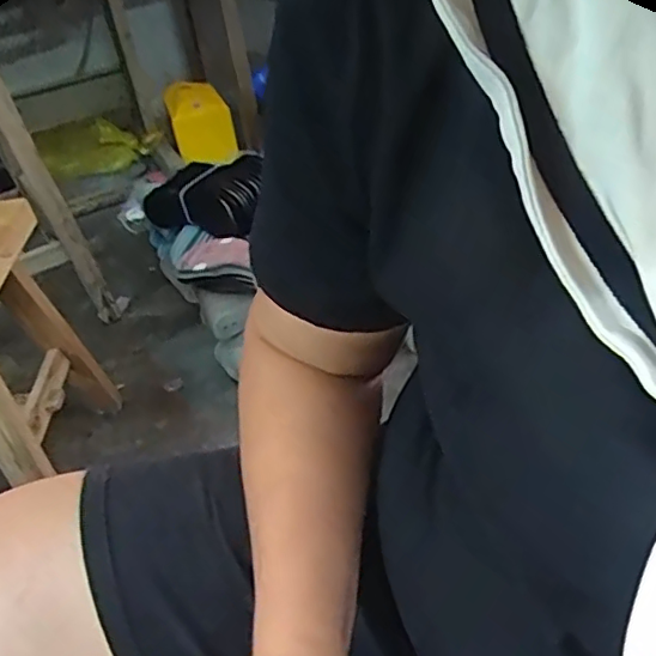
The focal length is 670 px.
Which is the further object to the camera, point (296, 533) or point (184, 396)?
point (184, 396)

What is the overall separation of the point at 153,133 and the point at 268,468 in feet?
5.51

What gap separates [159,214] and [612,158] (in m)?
1.22

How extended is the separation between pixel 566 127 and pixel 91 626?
0.38m

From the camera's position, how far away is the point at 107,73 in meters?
1.91

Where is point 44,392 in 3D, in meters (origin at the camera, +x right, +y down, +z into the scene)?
(-0.420, 0.095, 1.001)

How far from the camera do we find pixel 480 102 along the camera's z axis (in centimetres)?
19.3

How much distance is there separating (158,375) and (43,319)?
30.2 cm

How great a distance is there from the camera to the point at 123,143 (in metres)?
2.02

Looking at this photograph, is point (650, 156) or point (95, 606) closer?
point (650, 156)

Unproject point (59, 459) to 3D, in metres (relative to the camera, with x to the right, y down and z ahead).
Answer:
(-0.452, 0.220, 1.134)

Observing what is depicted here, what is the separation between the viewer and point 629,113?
17.3 centimetres

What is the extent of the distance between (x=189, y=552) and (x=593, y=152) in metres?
0.35

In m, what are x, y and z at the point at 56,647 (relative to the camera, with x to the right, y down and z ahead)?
(-0.158, 0.186, 0.394)

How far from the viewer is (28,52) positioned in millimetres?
1579

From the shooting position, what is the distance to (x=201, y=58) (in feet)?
6.14

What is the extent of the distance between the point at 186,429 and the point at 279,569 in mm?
883

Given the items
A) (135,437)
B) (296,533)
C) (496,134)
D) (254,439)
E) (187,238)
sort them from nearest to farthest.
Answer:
1. (496,134)
2. (296,533)
3. (254,439)
4. (135,437)
5. (187,238)

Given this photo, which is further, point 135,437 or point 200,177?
point 200,177

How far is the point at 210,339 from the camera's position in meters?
1.29

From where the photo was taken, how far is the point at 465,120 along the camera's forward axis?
19.8 centimetres

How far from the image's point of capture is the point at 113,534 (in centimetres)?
41.9

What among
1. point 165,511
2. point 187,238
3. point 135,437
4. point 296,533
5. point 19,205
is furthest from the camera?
point 187,238
